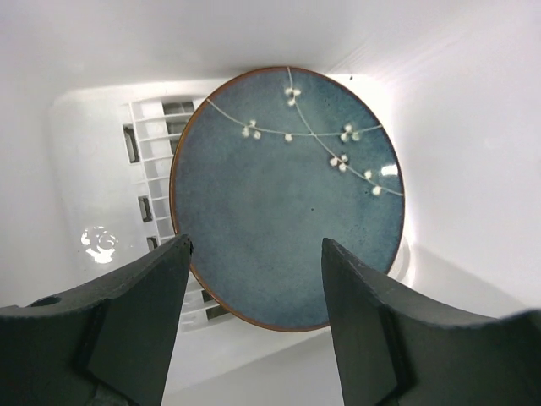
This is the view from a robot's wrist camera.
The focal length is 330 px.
how far in front of the tool tip is the teal plate at [287, 194], along the approach
(Unit: mm)
Answer:
around 106 millimeters
Does the ray from the fingers go within 40 millimeters of the teal plate at [287, 194]?
Answer:
no
